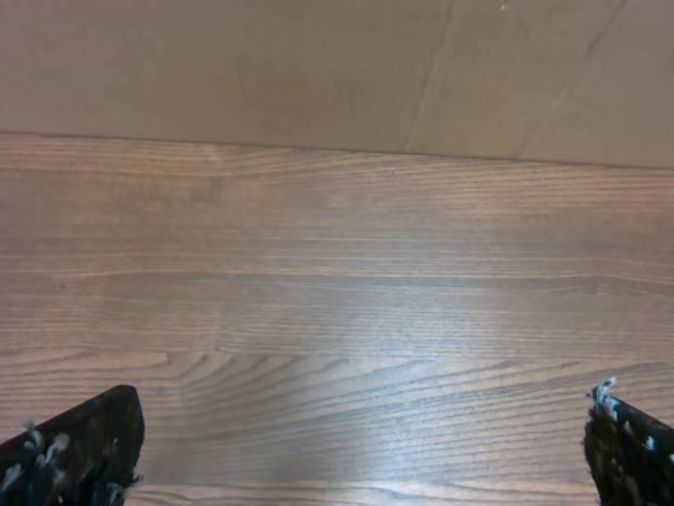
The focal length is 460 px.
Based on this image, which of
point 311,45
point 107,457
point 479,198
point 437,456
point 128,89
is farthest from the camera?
point 479,198

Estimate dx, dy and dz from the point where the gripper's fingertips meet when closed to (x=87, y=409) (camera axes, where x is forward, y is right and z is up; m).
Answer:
(-0.013, -0.050, 0.006)

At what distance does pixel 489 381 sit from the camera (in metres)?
0.481

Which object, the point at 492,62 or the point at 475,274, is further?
the point at 475,274

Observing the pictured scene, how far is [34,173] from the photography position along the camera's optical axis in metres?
0.556

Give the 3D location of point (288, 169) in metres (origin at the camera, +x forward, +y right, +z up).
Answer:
(0.566, -0.058, 0.102)

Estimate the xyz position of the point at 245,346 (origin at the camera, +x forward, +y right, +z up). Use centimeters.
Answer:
(49.0, -9.6, -9.9)

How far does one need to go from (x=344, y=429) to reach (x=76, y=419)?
41.5cm

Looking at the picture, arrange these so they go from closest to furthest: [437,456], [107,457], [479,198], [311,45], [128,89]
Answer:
[107,457] < [311,45] < [437,456] < [128,89] < [479,198]

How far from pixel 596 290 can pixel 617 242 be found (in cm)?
7.4

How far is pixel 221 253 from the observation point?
1.725 ft

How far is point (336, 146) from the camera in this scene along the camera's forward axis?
57.1 centimetres

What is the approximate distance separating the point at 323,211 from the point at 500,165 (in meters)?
0.237

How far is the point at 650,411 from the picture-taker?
472mm

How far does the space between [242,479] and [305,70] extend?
403 millimetres

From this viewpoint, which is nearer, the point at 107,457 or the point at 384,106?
the point at 107,457

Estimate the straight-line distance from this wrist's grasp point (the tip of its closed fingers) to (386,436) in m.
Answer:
0.398

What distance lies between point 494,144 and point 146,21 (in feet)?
1.289

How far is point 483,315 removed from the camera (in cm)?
50.7

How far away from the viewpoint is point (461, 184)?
564mm

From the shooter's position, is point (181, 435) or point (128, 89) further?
point (128, 89)

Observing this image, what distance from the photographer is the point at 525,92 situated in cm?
46.4

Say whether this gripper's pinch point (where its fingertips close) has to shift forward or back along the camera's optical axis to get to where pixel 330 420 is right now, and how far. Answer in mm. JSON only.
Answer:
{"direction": "forward", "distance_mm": 370}

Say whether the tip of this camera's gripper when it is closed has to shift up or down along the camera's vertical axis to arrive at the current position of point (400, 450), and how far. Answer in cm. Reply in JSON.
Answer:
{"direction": "down", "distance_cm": 16.5}

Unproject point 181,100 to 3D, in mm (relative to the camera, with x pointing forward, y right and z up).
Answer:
(505, -167, 165)

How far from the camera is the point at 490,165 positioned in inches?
22.64

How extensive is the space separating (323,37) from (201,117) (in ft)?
0.620
